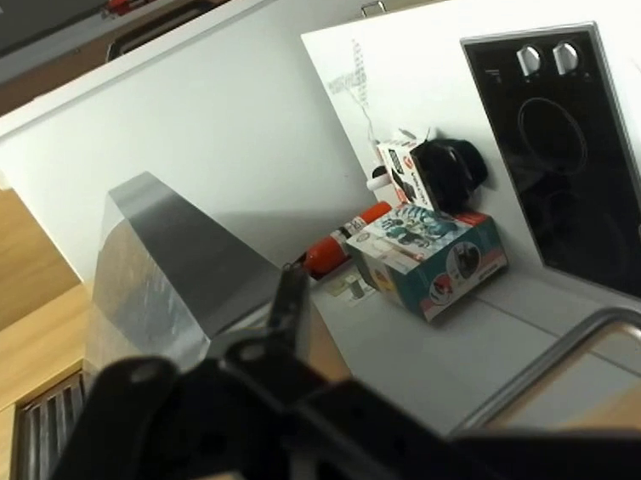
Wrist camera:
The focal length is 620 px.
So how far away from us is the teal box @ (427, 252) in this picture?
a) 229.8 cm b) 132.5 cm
b
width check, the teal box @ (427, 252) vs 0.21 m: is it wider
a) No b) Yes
b
